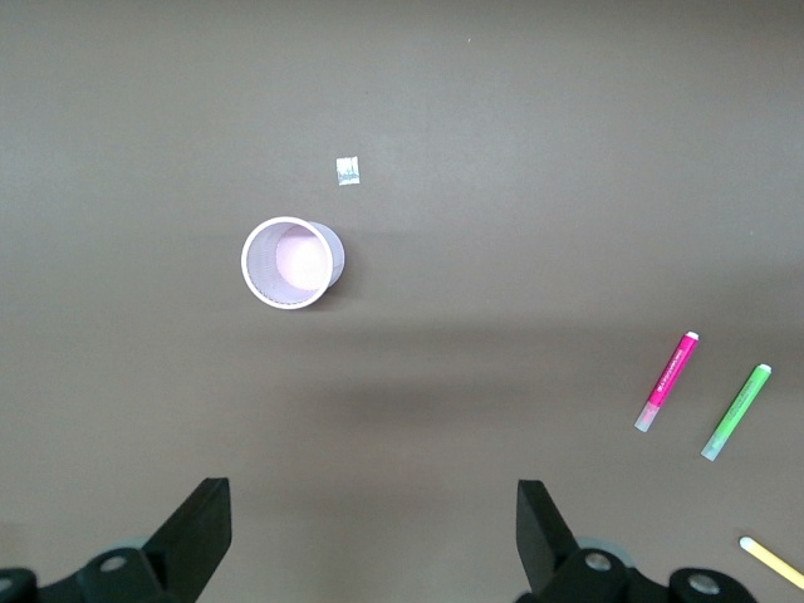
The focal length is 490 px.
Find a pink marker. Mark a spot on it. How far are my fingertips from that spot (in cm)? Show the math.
Where the fingertips would meet: pixel (375, 491), depth: about 16.4 cm
Pink marker: pixel (687, 342), depth: about 56.6 cm
Ahead = object depth - fingertip depth = 56.6 - 16.4 = 40.2 cm
Right of the fingertips: about 34.0 cm
Down from the fingertips: about -2.1 cm
Straight-line distance = sqrt(ahead^2 + right^2 + down^2) = sqrt(40.2^2 + 34.0^2 + (-2.1)^2) = 52.7 cm
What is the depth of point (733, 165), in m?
0.541
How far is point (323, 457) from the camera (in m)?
0.611
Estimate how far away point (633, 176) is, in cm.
54.6
